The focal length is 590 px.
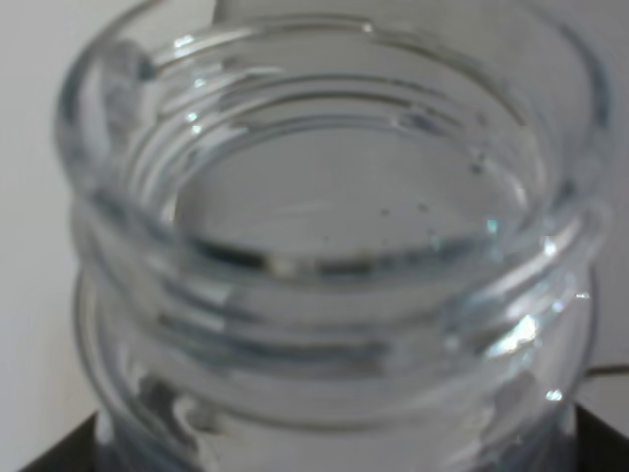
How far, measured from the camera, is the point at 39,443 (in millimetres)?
271

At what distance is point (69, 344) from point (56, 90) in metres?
0.126

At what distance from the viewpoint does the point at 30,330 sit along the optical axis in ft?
0.911

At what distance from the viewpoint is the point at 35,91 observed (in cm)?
29.5

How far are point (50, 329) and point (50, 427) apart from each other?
4.5 cm

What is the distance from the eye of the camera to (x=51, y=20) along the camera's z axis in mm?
310

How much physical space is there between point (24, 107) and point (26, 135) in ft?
0.044

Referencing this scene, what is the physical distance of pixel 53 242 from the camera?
0.292 m

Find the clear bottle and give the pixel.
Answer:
(334, 246)

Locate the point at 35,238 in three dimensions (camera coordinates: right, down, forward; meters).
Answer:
(-0.132, -0.001, 0.285)

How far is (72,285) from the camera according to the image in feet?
0.965

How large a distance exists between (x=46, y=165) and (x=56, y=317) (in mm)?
74

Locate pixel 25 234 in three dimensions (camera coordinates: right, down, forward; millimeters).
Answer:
(-135, -3, 281)

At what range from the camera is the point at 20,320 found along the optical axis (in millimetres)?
274

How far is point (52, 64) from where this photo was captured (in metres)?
0.303
